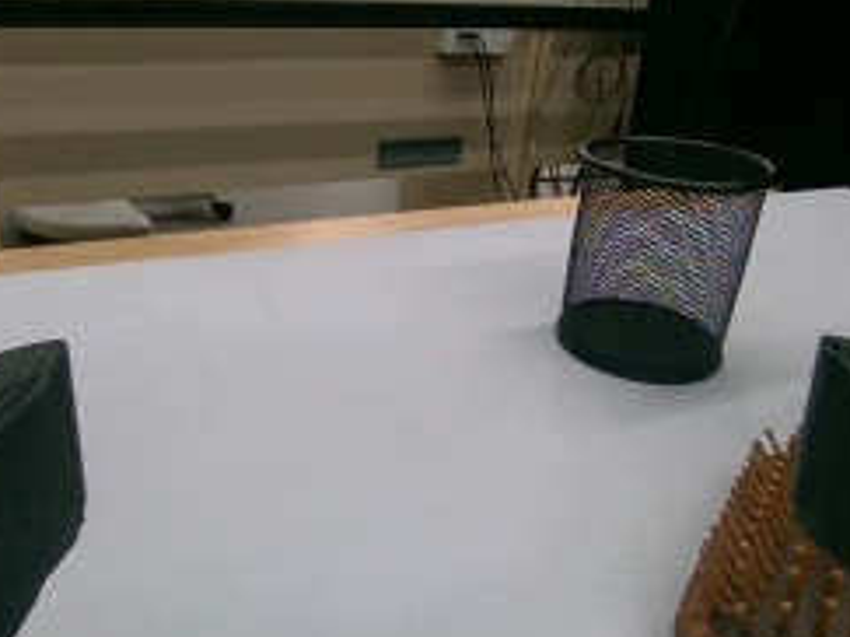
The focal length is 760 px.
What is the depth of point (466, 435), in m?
0.317
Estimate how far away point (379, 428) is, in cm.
31.9
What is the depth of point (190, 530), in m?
0.258
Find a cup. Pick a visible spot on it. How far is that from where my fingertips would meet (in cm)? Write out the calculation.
Where the fingertips would meet: at (418, 372), depth ≈ 11.4 cm
Cup: at (669, 190), depth ≈ 32.6 cm
Forward = object depth − fingertip depth = 32.6 − 11.4 = 21.2 cm
Right of the fingertips ≈ 12.6 cm
Down from the fingertips ≈ -6.4 cm
Distance = √(forward² + right² + down²) = √(21.2² + 12.6² + (-6.4)²) = 25.5 cm
